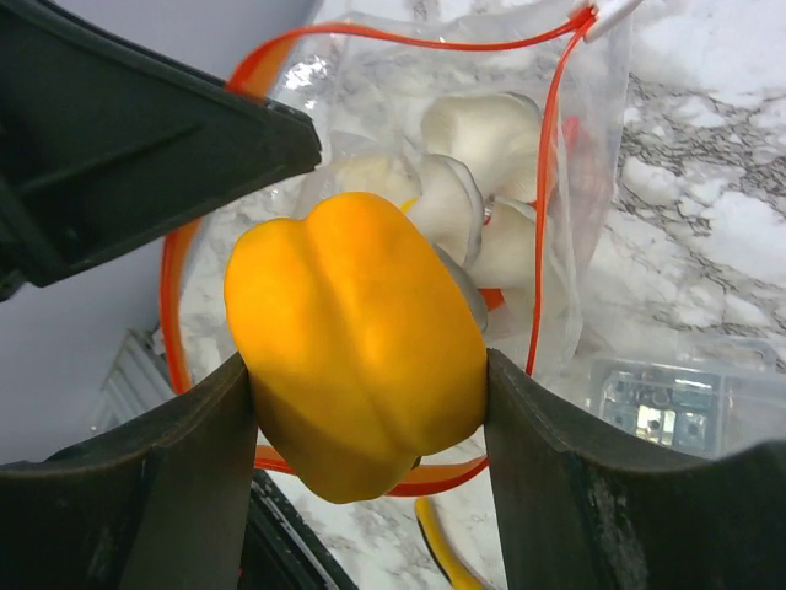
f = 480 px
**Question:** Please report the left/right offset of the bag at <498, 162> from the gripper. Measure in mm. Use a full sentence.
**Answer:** The arm's lateral step to align the jaws with the bag at <498, 162> is 62 millimetres to the right.

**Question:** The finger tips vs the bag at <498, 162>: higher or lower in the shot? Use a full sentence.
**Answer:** In the shot, the finger tips appear lower than the bag at <498, 162>.

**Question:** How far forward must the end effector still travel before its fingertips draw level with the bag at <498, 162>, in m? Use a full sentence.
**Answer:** The approach-axis offset between the TCP and the bag at <498, 162> is 0.140 metres.

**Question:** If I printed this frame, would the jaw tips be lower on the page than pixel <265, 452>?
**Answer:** No.

